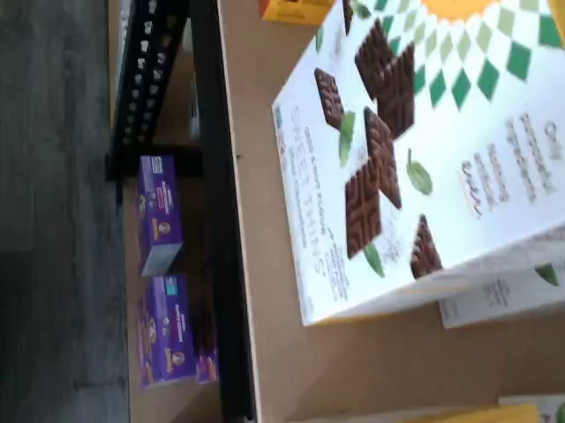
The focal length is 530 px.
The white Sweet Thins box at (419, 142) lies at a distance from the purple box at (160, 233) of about 24 inches.
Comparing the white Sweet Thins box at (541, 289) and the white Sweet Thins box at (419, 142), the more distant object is the white Sweet Thins box at (541, 289).
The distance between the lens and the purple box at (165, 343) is 28 inches.
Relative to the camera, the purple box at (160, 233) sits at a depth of 30 inches.
